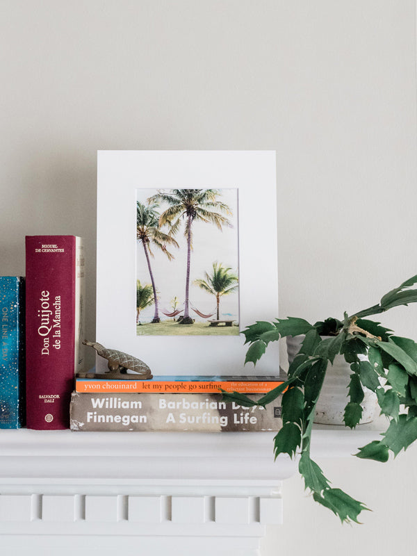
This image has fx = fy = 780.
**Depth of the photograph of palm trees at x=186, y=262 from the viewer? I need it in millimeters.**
Depth: 884 millimeters.

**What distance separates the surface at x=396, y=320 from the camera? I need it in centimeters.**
It's about 97.2 centimeters away.

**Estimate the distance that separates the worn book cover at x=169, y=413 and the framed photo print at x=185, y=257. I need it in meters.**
That's roughly 0.183 meters.

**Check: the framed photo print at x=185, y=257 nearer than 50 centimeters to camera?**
no

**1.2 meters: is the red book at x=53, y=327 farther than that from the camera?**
no

